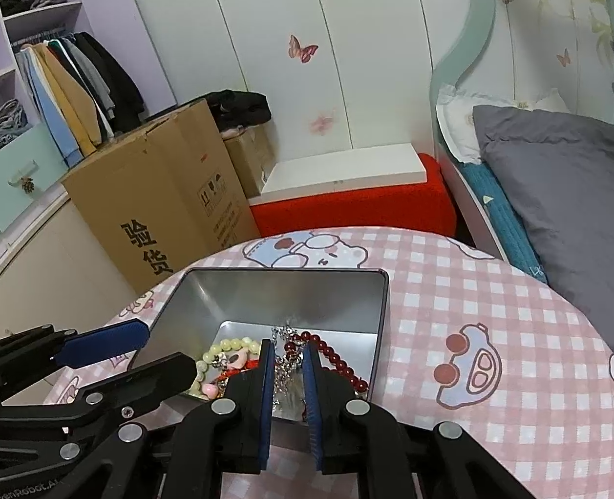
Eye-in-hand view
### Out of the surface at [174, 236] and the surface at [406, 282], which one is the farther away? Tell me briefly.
I think the surface at [174, 236].

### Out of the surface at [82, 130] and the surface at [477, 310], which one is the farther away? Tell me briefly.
I think the surface at [82, 130].

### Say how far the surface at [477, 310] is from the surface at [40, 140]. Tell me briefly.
123.1 centimeters

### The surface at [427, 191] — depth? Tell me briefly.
About 99.8 centimeters from the camera.

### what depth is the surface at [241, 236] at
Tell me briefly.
The surface at [241, 236] sits about 100.5 centimeters away.

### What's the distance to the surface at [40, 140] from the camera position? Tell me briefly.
68.9 centimeters, roughly.

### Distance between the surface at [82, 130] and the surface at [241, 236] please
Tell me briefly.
Estimated: 72.4 centimeters.

